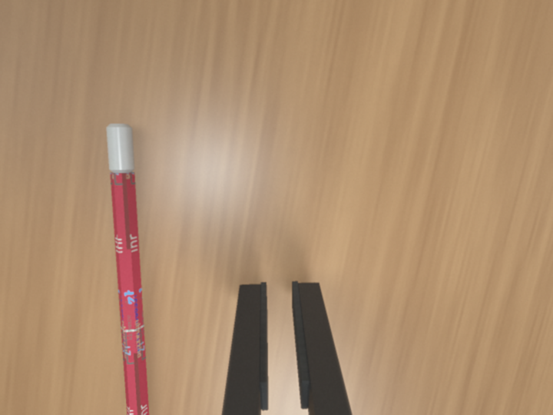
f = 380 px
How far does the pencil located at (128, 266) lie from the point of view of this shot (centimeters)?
The depth is 11.3 centimeters.
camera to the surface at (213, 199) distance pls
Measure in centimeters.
12.0 centimeters, roughly.
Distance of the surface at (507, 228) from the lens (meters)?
Looks like 0.137 meters.
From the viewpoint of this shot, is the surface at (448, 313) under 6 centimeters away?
No
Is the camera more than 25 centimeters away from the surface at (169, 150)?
No
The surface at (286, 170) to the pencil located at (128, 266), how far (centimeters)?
Looks like 5.7 centimeters.
